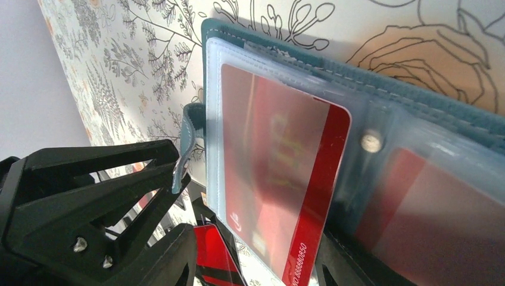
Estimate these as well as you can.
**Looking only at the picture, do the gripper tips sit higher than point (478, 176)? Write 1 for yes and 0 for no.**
0

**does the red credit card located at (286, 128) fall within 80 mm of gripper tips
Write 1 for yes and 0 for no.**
1

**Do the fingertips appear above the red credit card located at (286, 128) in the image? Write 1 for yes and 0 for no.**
0

